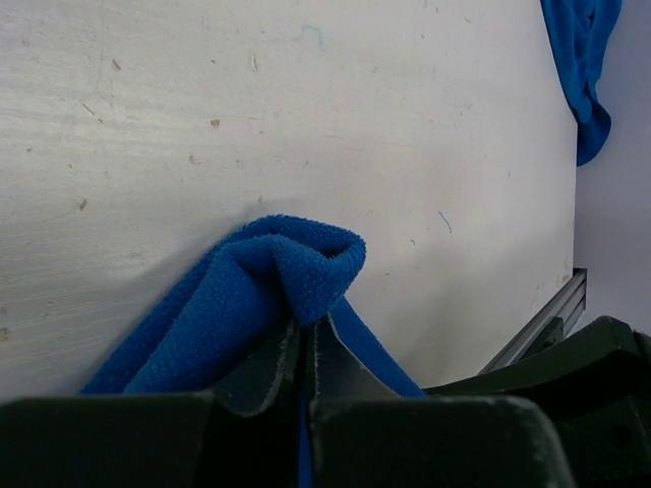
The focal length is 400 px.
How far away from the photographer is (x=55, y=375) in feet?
0.338

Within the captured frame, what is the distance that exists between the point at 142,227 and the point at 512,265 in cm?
35.1

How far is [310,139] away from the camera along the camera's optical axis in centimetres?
16.9

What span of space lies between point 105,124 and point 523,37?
0.394 metres

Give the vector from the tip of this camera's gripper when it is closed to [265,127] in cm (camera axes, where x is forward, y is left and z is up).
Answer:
(0.2, 1.7, 7.0)

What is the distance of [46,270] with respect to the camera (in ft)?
0.328

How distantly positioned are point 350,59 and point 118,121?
0.373 ft

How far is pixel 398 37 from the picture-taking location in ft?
0.700

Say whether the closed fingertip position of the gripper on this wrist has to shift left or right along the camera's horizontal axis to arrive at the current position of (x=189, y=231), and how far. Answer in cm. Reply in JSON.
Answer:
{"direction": "left", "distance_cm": 3.8}

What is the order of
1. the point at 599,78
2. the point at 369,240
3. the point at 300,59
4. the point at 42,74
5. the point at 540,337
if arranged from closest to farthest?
the point at 42,74 < the point at 300,59 < the point at 369,240 < the point at 540,337 < the point at 599,78

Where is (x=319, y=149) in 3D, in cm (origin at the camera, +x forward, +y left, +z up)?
(17.3, 0.5, 4.2)

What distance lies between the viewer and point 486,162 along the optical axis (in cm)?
31.8

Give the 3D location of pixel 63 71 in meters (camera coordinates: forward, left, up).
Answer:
(0.100, 0.069, 0.045)

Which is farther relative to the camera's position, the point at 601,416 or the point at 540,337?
the point at 540,337

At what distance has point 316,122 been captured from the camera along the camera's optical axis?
0.171m

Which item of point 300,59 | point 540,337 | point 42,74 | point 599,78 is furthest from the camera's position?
point 599,78

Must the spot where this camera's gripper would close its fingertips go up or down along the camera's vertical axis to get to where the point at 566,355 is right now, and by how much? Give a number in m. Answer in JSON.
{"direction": "down", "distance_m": 0.021}

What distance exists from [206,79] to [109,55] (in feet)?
0.099

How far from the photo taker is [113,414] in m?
0.033

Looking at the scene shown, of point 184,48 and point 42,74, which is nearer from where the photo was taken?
point 42,74

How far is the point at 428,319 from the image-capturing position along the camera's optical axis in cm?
25.9

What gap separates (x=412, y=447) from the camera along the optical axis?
0.031 m

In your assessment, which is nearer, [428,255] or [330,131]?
[330,131]

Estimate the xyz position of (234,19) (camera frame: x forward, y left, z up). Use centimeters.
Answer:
(13.7, 3.4, 7.9)

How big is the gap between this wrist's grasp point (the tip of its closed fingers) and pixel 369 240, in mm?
69

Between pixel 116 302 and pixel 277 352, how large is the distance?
52 millimetres

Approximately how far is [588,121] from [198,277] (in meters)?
0.645
